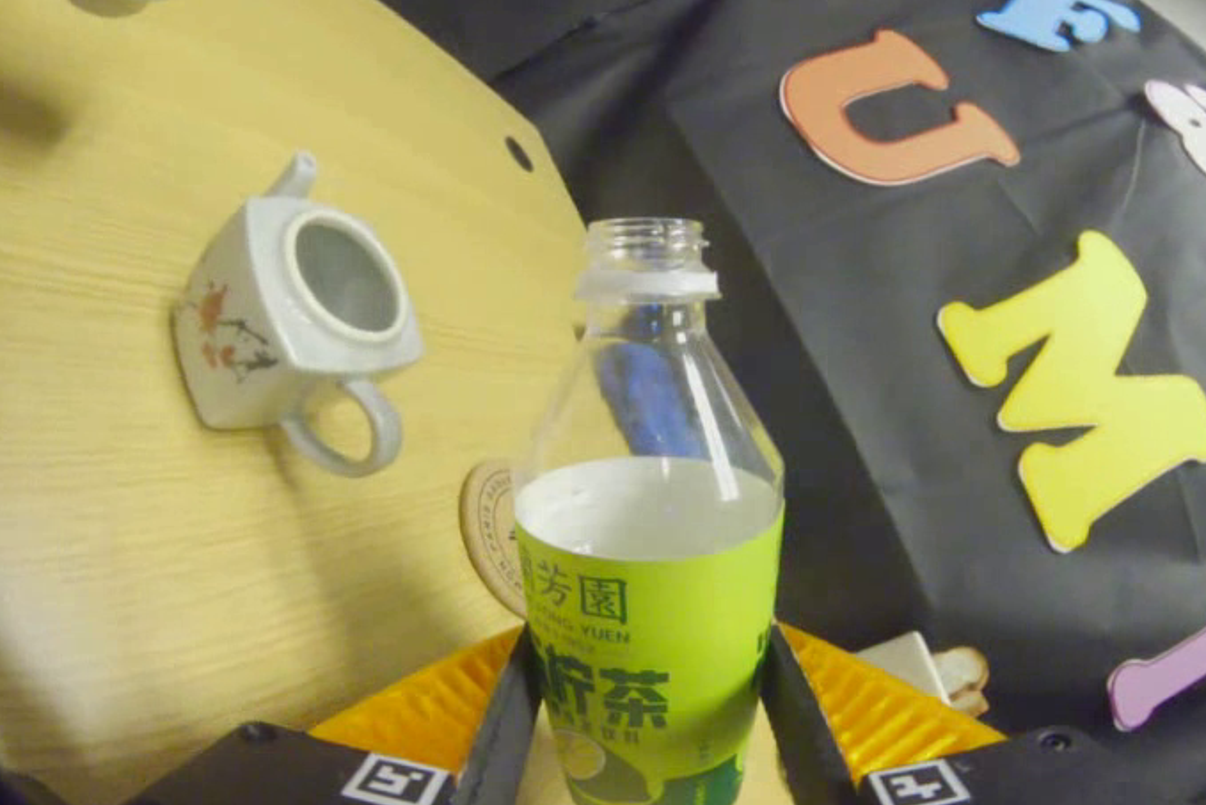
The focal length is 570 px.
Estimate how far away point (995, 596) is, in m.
0.535
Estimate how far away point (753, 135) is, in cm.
78.5
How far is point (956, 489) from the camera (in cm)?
58.6
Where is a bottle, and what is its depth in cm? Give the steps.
Pixel: (652, 470)
Opposite edges: (517, 526), (780, 526)
Size in the image = 780 − 517 = 263 px
True size ≈ 5.4 cm
Depth = focal length × true size / size in the image = 570 × 5.4 / 263 = 11.7 cm
